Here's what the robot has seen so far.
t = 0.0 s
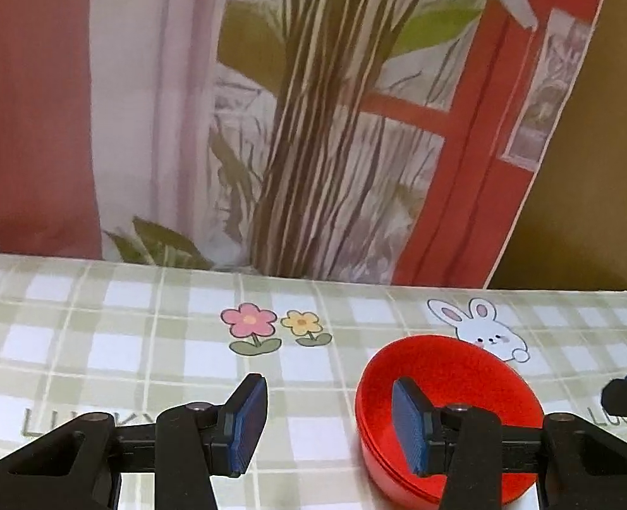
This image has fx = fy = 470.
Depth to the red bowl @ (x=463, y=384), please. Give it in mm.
282 mm
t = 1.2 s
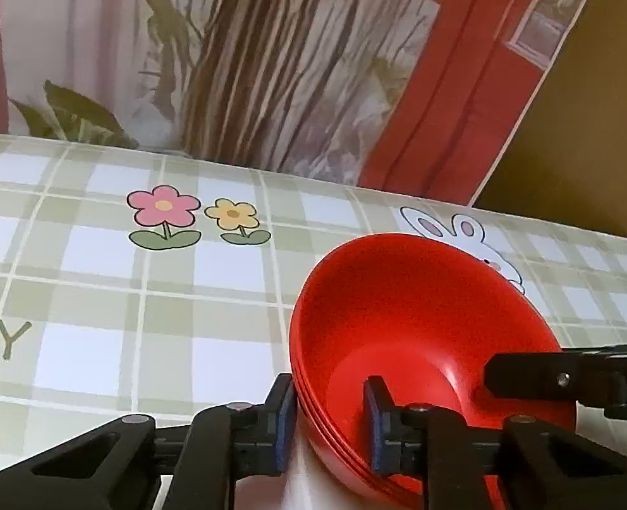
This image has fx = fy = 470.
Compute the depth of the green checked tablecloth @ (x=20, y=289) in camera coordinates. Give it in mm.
181 mm
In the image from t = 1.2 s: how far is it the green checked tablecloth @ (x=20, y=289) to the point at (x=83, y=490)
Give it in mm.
153 mm
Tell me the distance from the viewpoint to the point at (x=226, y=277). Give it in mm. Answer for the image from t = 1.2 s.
228 mm
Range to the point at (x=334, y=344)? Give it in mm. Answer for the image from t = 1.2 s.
181 mm
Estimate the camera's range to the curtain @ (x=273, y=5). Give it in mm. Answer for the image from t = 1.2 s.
263 mm
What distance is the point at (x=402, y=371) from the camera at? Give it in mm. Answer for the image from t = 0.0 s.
275 mm
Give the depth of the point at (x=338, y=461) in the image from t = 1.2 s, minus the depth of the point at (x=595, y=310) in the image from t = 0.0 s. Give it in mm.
-330 mm
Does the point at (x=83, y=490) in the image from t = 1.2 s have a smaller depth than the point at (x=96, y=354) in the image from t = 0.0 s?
Yes
